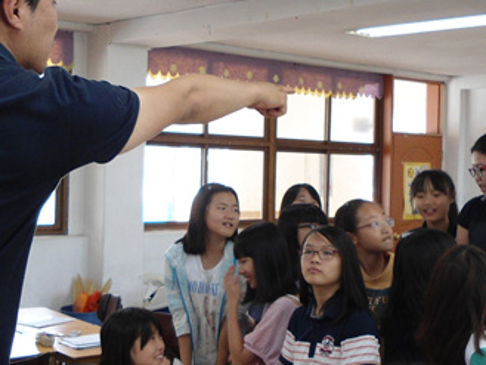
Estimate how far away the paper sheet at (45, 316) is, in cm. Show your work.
Edge pixels: (17, 319), (73, 319)
Actual size ≈ 30.8 cm
Apparent size = 73 - 17 = 56 px
Focal length ≈ 890 px
Depth = focal length * actual size / apparent size = 890 * 30.8 / 56 = 489.5 cm
